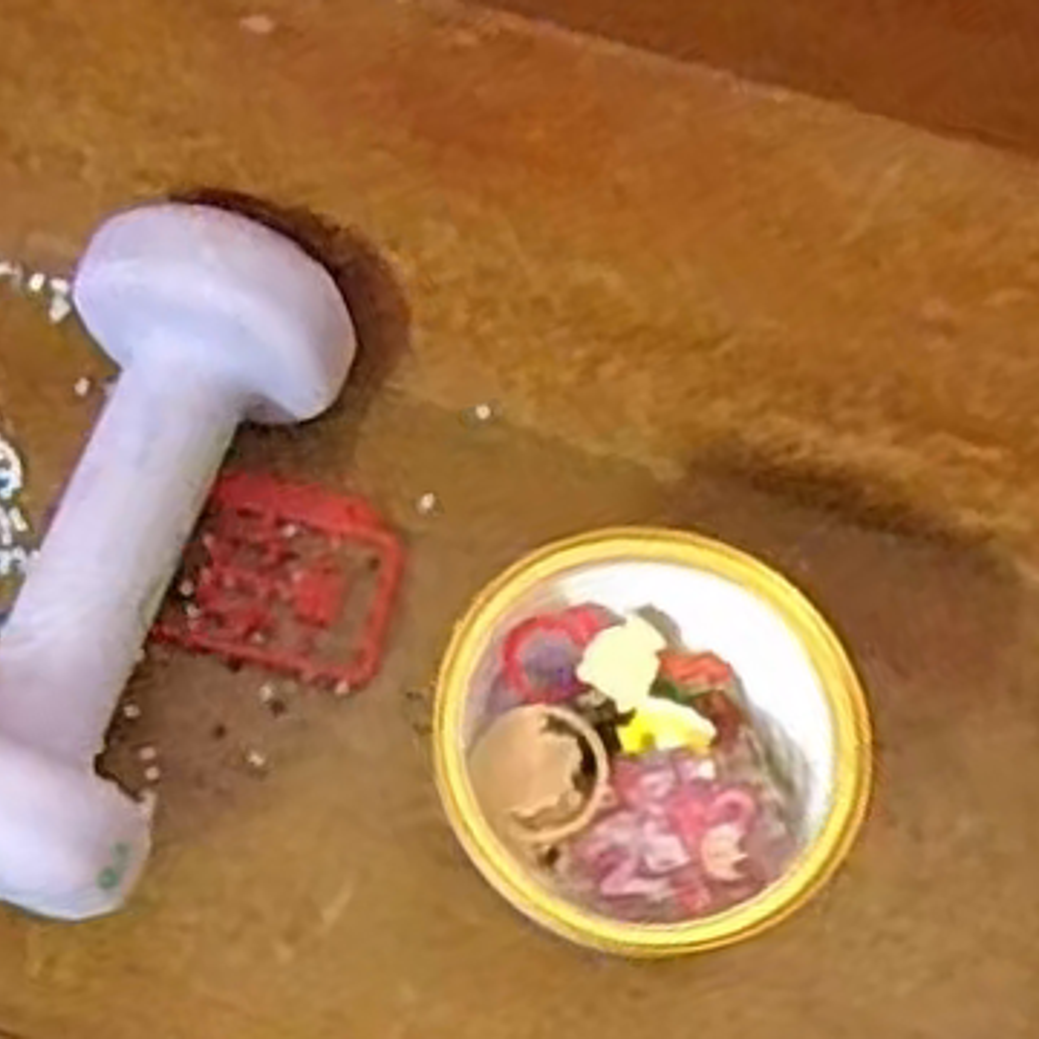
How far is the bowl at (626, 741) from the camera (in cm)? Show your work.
Edges: (432, 741), (873, 741)
True span: about 10.9 cm
Span in the image = 873 - 432 = 441 px
Focal length: about 1740 px
Depth = focal length * true span / span in the image = 1740 * 10.9 / 441 = 43.0 cm
